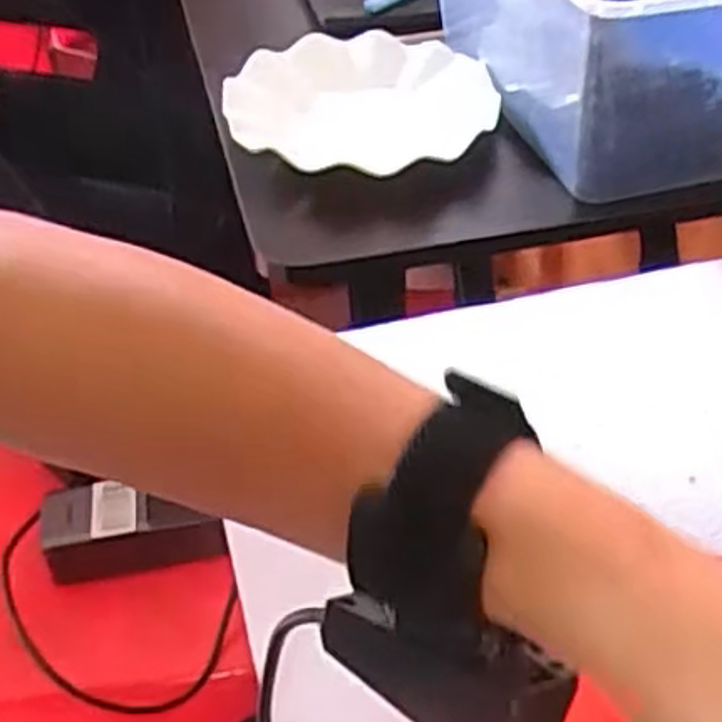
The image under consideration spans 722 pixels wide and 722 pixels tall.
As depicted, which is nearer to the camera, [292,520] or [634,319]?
[292,520]

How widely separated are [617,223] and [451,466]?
16.51 inches

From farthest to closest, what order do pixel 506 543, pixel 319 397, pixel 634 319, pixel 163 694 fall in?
1. pixel 163 694
2. pixel 634 319
3. pixel 319 397
4. pixel 506 543

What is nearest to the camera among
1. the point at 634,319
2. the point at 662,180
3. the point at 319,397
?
the point at 319,397

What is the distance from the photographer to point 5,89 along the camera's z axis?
1.06 meters

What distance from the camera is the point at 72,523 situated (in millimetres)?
725

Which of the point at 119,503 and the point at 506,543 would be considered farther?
the point at 119,503

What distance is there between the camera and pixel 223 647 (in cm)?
71.8

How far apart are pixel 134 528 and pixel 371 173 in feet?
0.99

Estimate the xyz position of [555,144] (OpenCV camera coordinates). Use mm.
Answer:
(132, -148, 672)

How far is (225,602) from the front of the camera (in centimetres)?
74.3

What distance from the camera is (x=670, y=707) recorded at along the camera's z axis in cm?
21.6

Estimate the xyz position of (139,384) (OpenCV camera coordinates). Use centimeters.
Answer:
(-5.8, 0.6, 27.4)

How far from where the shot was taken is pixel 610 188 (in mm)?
630

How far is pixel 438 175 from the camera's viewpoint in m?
0.63

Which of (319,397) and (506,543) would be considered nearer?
(506,543)

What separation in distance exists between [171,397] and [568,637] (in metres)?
0.12

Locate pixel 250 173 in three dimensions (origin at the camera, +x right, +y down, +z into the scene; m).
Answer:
(-0.069, -0.119, 0.641)

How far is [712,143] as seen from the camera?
620 millimetres

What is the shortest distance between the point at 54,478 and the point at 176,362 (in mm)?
546

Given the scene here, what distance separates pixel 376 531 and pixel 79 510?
522 millimetres

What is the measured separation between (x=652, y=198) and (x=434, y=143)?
5.66 inches

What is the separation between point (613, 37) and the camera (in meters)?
0.53
